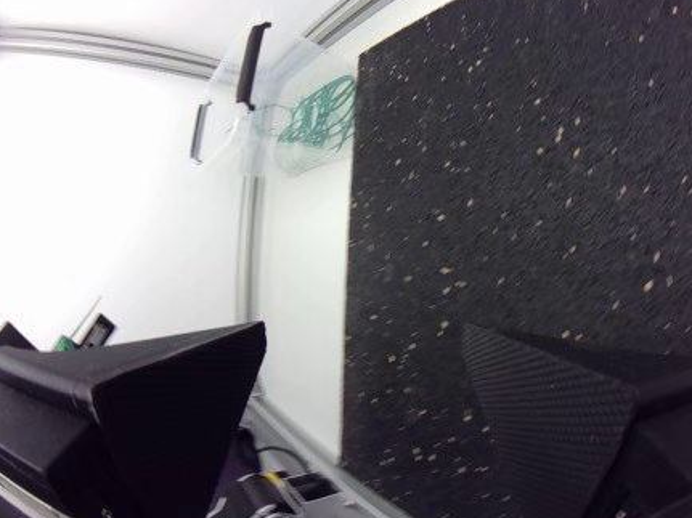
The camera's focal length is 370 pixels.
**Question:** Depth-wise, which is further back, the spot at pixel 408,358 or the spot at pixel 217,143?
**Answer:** The spot at pixel 217,143

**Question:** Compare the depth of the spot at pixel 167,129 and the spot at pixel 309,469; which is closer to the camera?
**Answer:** The spot at pixel 309,469

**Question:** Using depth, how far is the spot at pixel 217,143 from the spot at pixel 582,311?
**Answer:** 60.6 centimetres

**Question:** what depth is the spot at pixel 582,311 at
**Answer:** 21.6 centimetres

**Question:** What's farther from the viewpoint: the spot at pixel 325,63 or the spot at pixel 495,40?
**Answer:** The spot at pixel 325,63

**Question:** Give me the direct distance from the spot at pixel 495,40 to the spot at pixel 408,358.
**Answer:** 32.7 centimetres

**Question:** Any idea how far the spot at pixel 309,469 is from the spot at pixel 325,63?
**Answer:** 58.2 centimetres

